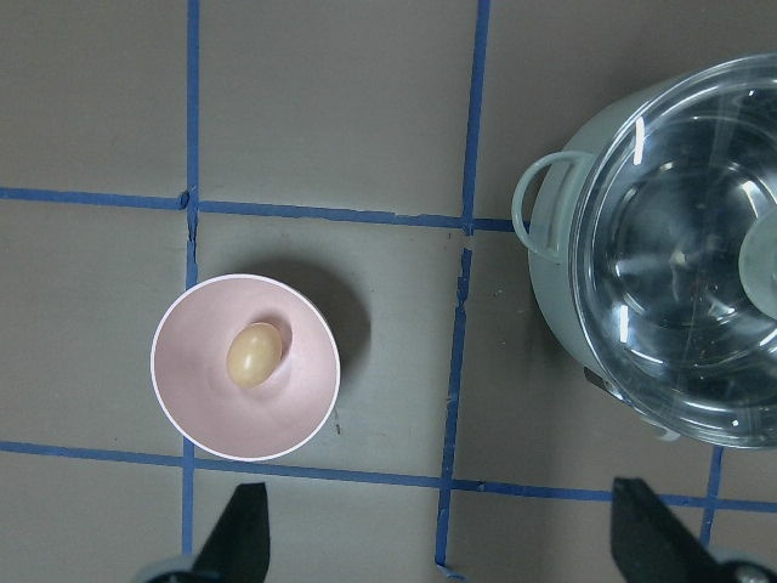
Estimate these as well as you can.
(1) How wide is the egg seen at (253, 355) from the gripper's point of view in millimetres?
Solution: 45 mm.
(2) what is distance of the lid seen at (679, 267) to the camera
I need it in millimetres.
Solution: 446 mm.
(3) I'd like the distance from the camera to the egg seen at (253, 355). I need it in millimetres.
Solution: 476 mm.
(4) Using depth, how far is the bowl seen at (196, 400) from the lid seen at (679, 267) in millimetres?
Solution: 408 mm.
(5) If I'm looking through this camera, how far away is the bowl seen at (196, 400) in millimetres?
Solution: 472 mm.
